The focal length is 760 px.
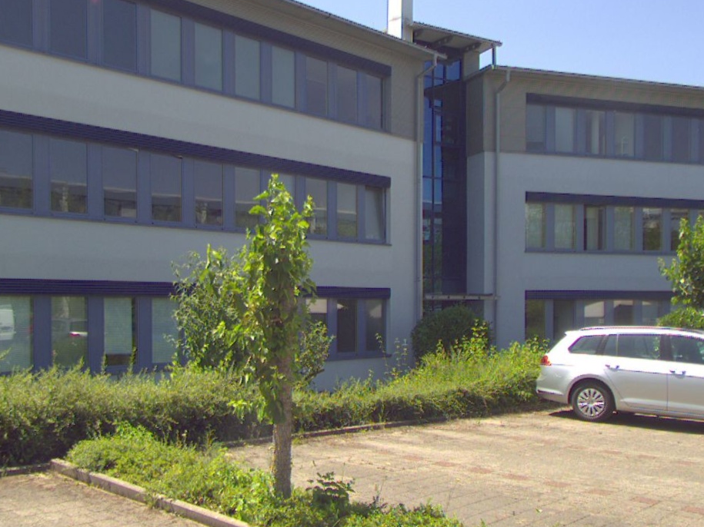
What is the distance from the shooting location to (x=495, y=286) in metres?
26.1

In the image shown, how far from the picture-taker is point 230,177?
61.9 ft

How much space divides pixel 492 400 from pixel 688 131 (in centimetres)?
2068

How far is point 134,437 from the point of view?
6.75 meters

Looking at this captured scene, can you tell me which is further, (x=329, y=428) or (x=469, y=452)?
(x=329, y=428)

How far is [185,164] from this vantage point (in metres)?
17.9

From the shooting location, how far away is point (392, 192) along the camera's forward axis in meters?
23.4

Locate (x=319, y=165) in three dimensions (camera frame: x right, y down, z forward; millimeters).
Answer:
(-922, -2541, 21002)

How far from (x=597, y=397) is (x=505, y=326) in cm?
1383

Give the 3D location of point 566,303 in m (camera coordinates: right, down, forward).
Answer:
(7.51, 1.41, 28.54)

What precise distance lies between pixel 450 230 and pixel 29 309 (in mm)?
15840

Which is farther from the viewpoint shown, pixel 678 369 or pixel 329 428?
pixel 678 369

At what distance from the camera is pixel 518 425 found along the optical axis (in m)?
11.3

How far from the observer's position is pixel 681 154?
1170 inches

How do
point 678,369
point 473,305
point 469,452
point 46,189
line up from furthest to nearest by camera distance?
point 473,305
point 46,189
point 678,369
point 469,452

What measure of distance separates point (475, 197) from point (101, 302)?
14574mm

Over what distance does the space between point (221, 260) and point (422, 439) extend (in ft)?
16.9

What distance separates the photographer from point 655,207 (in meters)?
29.2

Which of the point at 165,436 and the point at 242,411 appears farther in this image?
the point at 165,436

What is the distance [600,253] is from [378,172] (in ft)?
31.1

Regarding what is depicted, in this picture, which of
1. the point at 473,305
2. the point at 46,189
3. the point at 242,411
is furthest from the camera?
the point at 473,305

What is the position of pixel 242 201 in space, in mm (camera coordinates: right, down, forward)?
(-2789, -1509, 19296)

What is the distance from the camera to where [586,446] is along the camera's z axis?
9584 mm
